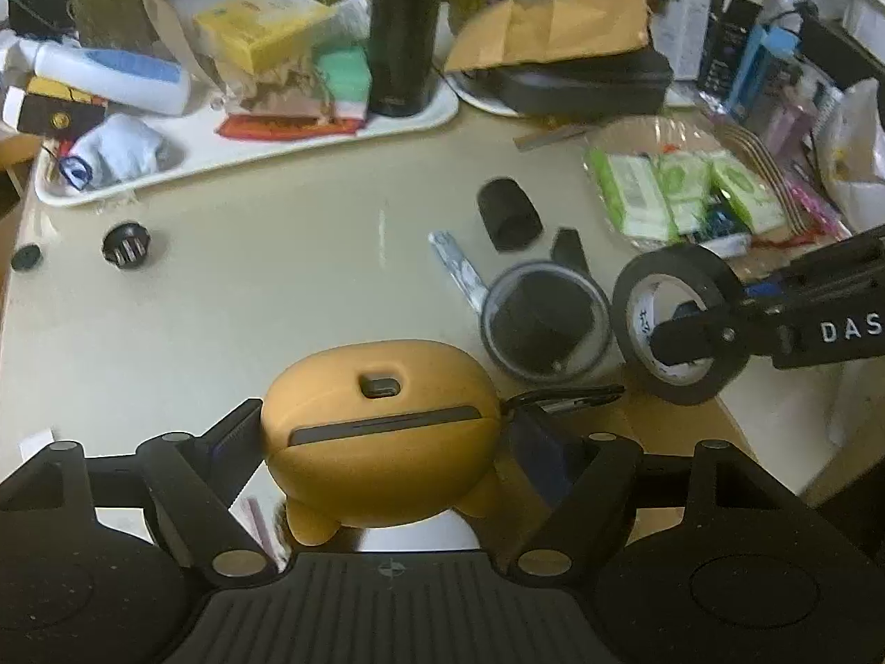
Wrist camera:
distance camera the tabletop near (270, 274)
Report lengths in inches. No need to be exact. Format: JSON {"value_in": 15}
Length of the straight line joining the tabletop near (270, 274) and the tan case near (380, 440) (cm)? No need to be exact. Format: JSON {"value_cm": 27}
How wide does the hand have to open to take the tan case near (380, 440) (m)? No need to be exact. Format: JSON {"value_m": 0.07}
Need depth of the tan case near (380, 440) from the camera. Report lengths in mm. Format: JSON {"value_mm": 126}
